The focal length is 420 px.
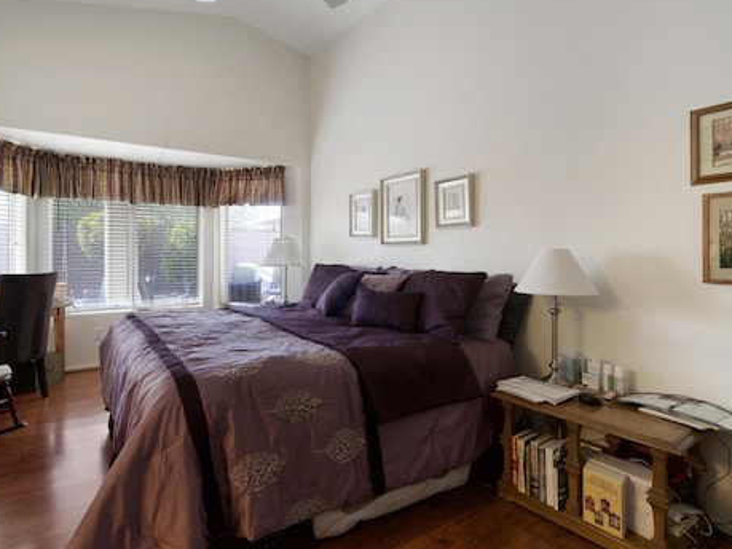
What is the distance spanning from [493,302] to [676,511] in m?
1.12

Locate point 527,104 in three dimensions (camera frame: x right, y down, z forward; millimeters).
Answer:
(918, -1005, 2556)

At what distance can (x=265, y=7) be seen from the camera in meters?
3.58

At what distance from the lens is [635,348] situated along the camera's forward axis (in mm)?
2210

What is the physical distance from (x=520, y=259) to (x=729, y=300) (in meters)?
0.92

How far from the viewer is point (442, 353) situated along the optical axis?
2.14m

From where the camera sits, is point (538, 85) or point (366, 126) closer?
point (538, 85)

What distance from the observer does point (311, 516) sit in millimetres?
1625

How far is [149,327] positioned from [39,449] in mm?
977

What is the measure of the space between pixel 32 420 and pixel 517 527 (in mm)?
3002

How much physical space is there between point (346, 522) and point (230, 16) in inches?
166

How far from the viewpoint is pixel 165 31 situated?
11.4ft

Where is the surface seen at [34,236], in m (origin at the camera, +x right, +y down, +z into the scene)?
(-3.20, -0.36, 3.61)

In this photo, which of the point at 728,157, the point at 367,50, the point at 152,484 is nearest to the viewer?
the point at 152,484

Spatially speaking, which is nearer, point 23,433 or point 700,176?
point 700,176

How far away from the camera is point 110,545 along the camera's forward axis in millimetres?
1230

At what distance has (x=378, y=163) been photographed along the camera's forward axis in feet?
11.8

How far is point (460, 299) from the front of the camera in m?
2.44

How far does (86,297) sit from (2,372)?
174cm

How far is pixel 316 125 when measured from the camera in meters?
4.35

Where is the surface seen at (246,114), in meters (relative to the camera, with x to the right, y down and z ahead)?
(-1.22, -1.62, 4.00)

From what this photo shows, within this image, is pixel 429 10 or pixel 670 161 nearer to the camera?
pixel 670 161

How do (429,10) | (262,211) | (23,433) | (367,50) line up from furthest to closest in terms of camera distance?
(262,211) → (367,50) → (429,10) → (23,433)
